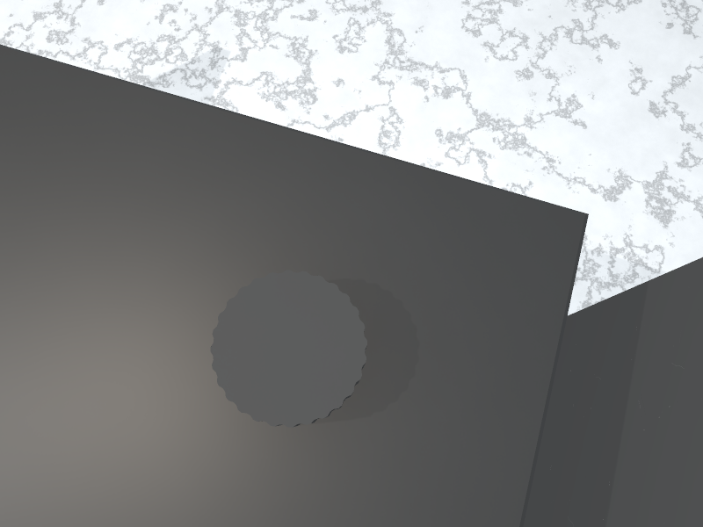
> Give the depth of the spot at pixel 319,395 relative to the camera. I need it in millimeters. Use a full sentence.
The distance from the camera to the spot at pixel 319,395 comes out to 191 mm.
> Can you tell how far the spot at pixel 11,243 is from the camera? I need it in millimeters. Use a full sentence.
The spot at pixel 11,243 appears at a camera distance of 228 mm.
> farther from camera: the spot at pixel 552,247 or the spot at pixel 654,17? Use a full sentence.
Comparing how far the spot at pixel 552,247 and the spot at pixel 654,17 are from the camera, the farther is the spot at pixel 654,17.
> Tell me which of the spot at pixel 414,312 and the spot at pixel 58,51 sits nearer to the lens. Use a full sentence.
Of the spot at pixel 414,312 and the spot at pixel 58,51, the lower depth value goes to the spot at pixel 414,312.
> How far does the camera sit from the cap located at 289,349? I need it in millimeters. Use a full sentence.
Measured from the camera, the cap located at 289,349 is 195 mm away.
